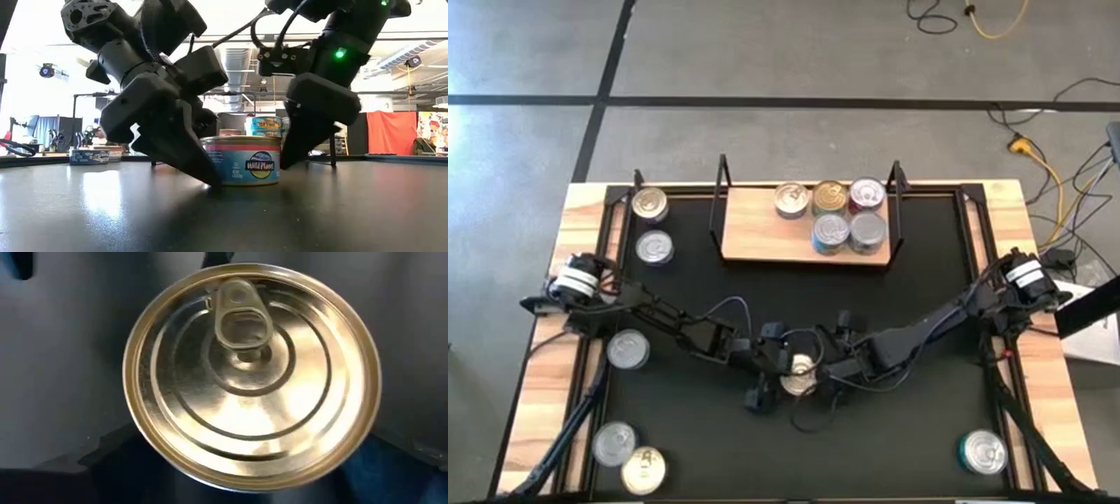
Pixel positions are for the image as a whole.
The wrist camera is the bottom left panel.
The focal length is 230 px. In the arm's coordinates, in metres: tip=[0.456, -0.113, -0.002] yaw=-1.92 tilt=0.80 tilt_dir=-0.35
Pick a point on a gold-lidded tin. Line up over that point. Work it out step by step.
Gold-lidded tin: pixel (253, 381)
Spot straight below the gripper: (246, 419)
Offset right in the image ~ -0.001 m
Offset up in the image ~ 0.002 m
Image right, in the arm's axes = (cos(yaw), sin(yaw)) = (cos(-1.92), sin(-1.92)) = (-0.342, -0.940)
Image up, in the arm's axes = (-sin(yaw), cos(yaw)) = (0.940, -0.342)
Move = offset right * image right + offset up * image up = -0.001 * (-0.342, -0.940) + 0.002 * (0.940, -0.342) = (0.002, 0.000) m
New position = tip + move = (0.456, -0.113) + (0.002, 0.000) = (0.458, -0.113) m
Length of the move = sqrt(0.002**2 + 0.000**2) = 0.002 m
Lined up before the move (within 0.02 m)? 0.002 < 0.02, so yes
